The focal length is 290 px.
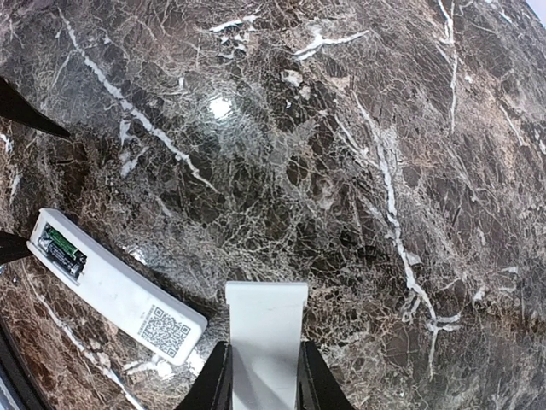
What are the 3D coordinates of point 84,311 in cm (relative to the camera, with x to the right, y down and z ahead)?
(-13.9, 8.1, 18.5)

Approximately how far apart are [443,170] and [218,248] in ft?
0.570

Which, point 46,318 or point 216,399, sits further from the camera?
point 46,318

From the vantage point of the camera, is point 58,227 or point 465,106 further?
point 465,106

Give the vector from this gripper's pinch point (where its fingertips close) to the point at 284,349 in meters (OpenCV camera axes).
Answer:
(0.006, -0.003, -0.001)

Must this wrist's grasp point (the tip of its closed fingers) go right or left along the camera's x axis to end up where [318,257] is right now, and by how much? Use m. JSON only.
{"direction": "right", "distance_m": 0.035}

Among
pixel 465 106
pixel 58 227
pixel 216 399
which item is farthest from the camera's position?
pixel 465 106

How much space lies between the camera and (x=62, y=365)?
0.181 m

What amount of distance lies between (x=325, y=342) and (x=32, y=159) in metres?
0.277

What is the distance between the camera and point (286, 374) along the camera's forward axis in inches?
3.65

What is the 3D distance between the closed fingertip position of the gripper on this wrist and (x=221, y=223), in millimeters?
109

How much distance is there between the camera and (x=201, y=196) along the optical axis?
0.630 feet

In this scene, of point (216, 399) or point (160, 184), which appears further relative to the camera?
point (160, 184)

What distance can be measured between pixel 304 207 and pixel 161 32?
184mm

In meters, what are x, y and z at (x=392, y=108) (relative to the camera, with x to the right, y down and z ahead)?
(0.096, -0.072, 0.196)

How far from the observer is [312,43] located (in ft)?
0.660

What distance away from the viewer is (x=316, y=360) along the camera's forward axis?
0.255ft

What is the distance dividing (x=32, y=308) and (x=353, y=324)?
0.260 m

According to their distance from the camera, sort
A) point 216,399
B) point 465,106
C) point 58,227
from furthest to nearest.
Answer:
point 465,106 → point 58,227 → point 216,399

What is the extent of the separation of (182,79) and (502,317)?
329 millimetres

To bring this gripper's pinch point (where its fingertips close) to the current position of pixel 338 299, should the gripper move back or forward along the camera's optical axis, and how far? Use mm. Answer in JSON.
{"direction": "forward", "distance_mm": 92}

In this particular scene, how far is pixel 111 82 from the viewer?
201 millimetres

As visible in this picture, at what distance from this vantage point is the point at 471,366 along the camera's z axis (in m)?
0.179

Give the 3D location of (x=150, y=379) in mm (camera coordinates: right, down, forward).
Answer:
(-86, 130, 181)

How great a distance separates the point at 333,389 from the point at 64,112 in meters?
0.263

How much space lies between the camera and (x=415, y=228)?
0.620 feet

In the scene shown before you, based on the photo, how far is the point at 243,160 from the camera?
194 millimetres
